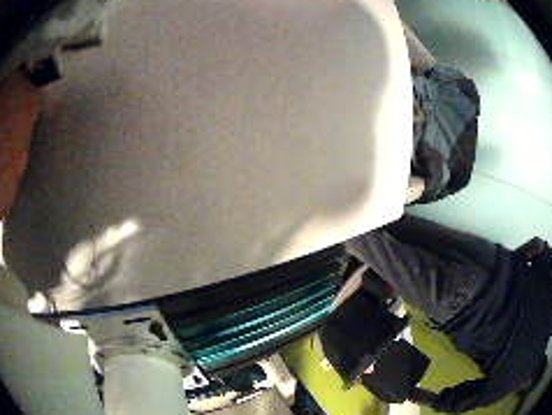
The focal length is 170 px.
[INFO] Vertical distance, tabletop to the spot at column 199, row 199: 0.000 m
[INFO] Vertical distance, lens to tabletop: 0.093 m
